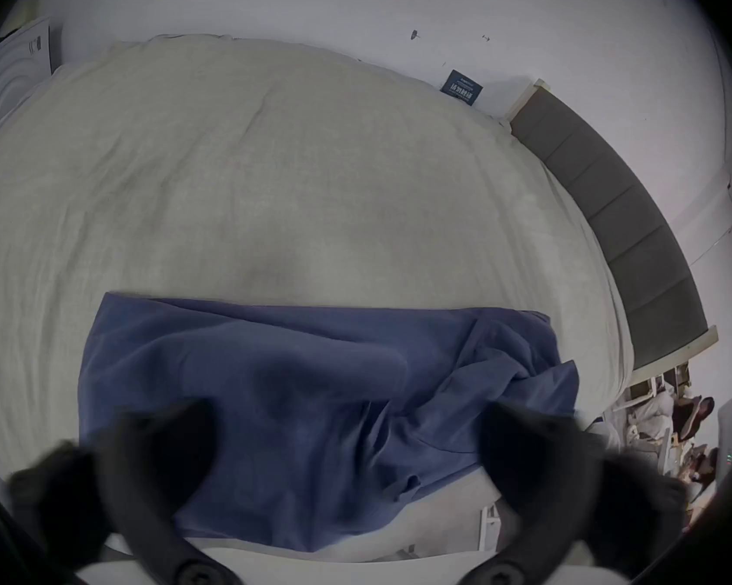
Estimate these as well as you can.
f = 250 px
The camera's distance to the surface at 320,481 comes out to 12.3 centimeters.
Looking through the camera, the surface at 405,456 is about 14.6 centimeters away.
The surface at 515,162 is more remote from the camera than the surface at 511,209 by 17.4 centimeters.
